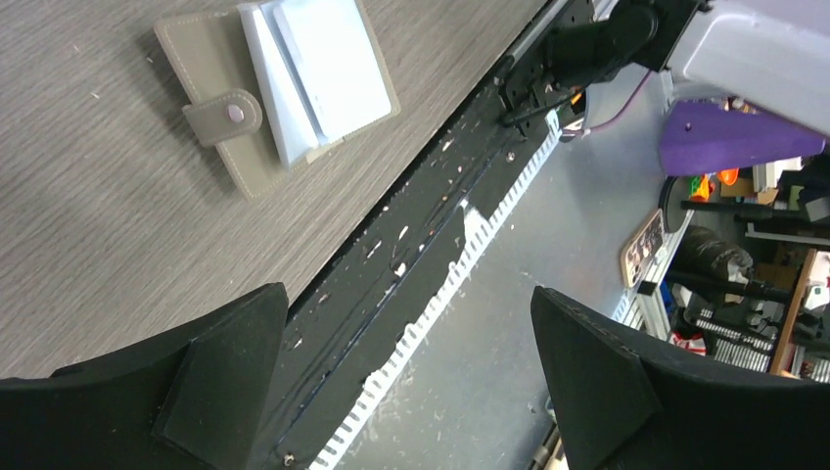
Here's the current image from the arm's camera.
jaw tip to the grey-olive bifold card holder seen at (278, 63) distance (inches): 7.7
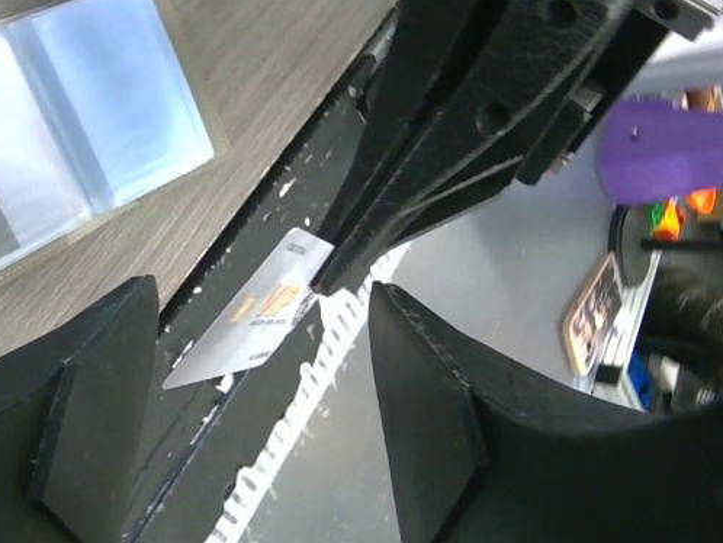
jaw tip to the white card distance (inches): 1.7
